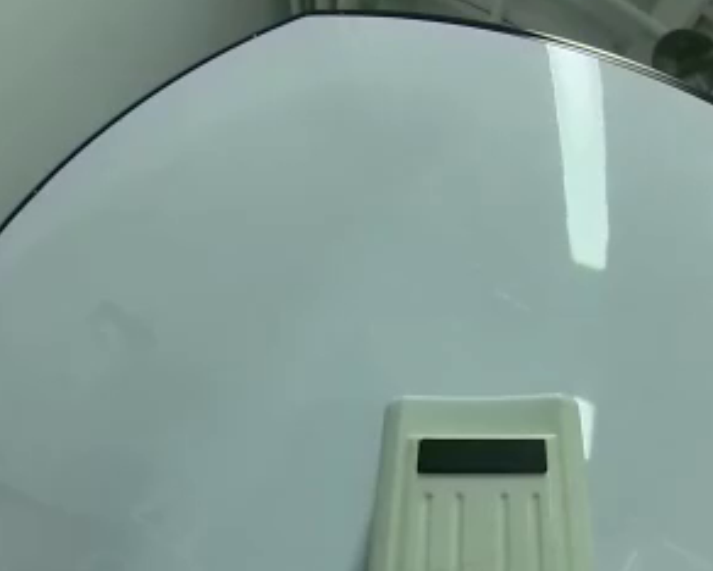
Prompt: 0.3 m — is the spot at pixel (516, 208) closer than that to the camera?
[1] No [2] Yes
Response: 2

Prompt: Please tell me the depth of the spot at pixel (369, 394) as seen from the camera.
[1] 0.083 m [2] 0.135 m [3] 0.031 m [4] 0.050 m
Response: 2

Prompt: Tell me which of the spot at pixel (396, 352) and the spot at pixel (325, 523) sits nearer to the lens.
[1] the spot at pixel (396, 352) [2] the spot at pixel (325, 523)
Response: 2

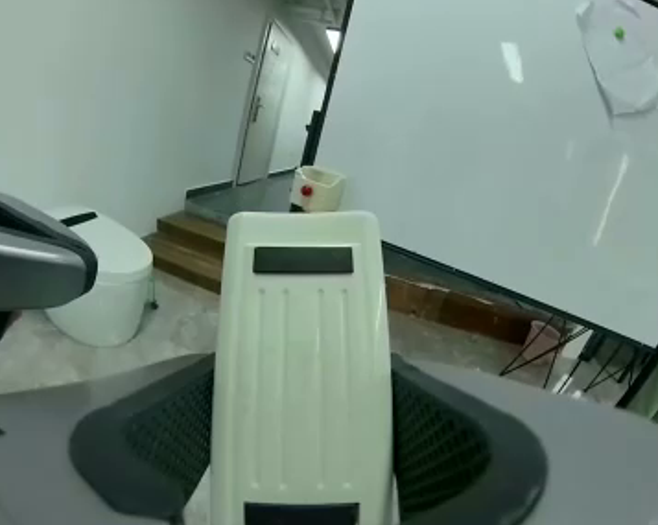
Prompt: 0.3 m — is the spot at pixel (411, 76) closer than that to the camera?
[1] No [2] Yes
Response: 1

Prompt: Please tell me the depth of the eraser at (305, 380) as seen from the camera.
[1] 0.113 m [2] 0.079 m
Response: 2

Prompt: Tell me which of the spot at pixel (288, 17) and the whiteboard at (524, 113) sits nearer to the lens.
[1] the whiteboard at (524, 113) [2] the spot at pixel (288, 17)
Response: 1

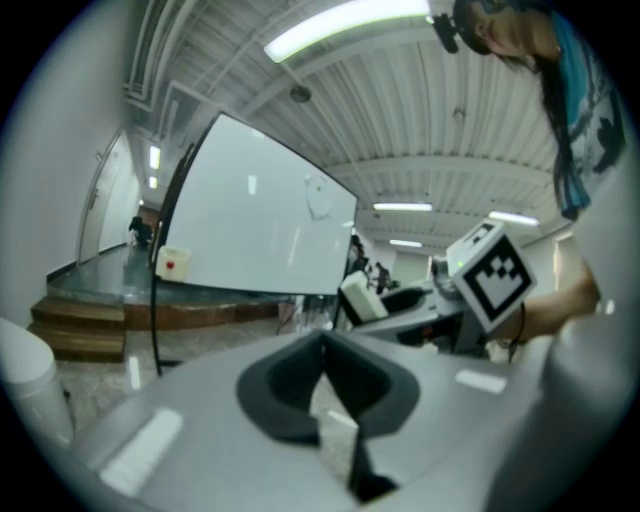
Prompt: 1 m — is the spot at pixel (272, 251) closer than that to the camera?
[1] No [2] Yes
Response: 2

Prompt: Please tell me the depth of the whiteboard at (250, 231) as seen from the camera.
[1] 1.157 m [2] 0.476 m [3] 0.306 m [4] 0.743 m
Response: 4

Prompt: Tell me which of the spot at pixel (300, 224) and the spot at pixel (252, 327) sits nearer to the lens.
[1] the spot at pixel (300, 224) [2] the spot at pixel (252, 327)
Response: 1

